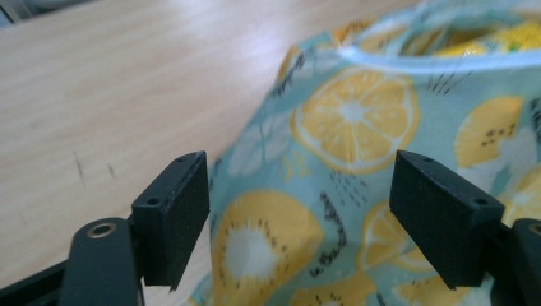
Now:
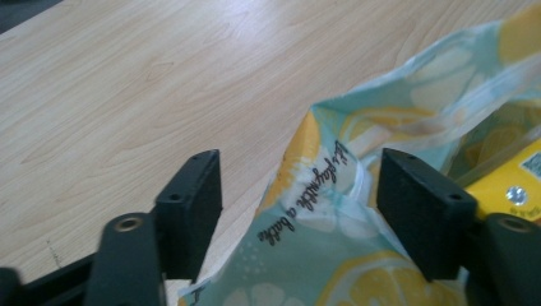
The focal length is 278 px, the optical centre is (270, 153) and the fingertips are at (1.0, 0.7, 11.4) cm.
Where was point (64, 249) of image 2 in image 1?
[87, 159]
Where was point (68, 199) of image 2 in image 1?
[98, 123]
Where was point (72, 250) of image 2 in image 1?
[93, 160]
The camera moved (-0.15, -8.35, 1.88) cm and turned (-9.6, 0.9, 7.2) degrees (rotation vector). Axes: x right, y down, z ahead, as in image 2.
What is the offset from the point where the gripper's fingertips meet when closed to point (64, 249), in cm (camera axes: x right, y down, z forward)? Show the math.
Match in image 1: (87, 159)
Lens distortion: small
Without the rotation = (87, 159) rotated by (9.6, -0.9, -7.2) degrees = (79, 136)
Disparity in y = 136 - 249 = -113 px
Pixels from centre = 136 - 153 = -17 px
Depth = (focal length × move down - pixels from centre × move ahead) / disparity = (278 × (-8.35) - (-17) × 1.88) / (-113) = (-2321.3 - (-31.96)) / (-113) = -2289.34 / (-113) = 20.3 cm
Right of the camera ≈ -15.3 cm
Down from the camera ≈ 7.1 cm
Offset = (right, down, depth) - fingertips = (-15.3, 7.1, 20.3) - (1.0, 0.7, 11.4) = (-16.3, 6.4, 8.9) cm
Between the fingers? no
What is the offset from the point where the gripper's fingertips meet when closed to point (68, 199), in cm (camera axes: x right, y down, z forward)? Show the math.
Match in image 1: (98, 123)
Lens distortion: small
Without the rotation = (98, 123) rotated by (9.6, -0.9, -7.2) degrees = (82, 97)
Disparity in y = 97 - 199 = -102 px
Pixels from centre = 97 - 153 = -56 px
Depth = (focal length × move down - pixels from centre × move ahead) / disparity = (278 × (-8.35) - (-56) × 1.88) / (-102) = (-2321.3 - (-105.28)) / (-102) = -2216.02 / (-102) = 21.7 cm
Right of the camera ≈ -16.0 cm
Down from the camera ≈ 3.7 cm
Offset = (right, down, depth) - fingertips = (-16.0, 3.7, 21.7) - (1.0, 0.7, 11.4) = (-17.0, 3.0, 10.3) cm
Between the fingers? no
